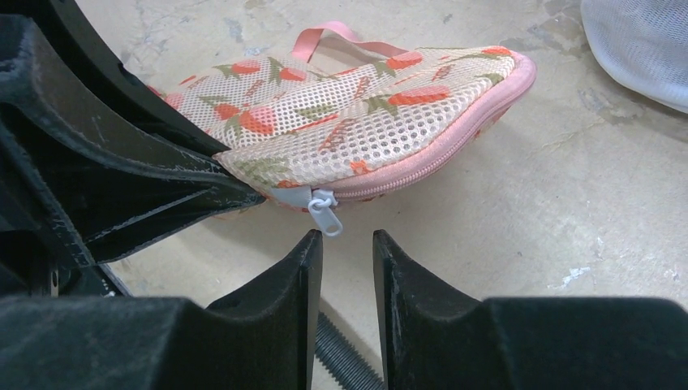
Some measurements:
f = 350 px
How far from the tips of my gripper is the bag @ [335, 137]? Measure in mm. Just the number. Answer: 44
Exercise: find the lateral displacement from the fingertips to the black ribbed hose @ [345, 363]. Measure in mm. Just the number. Use signs: + is right. Answer: -2
